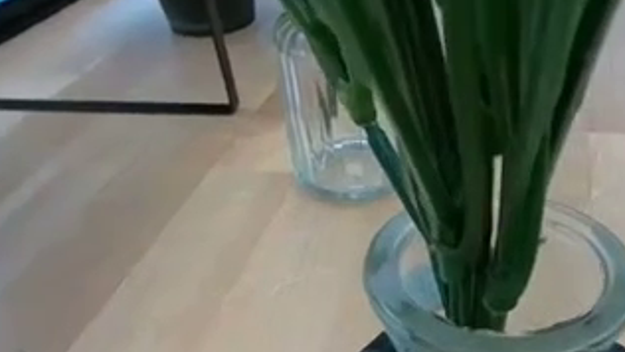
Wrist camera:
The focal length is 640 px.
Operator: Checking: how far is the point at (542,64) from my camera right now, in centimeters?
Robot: 6.6cm
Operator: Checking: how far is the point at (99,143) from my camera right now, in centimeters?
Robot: 38.8cm
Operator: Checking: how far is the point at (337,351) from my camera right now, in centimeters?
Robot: 22.9cm
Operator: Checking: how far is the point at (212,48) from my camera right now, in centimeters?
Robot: 49.8cm
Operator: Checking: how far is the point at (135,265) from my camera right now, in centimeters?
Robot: 28.7cm
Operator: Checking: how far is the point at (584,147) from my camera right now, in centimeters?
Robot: 32.2cm
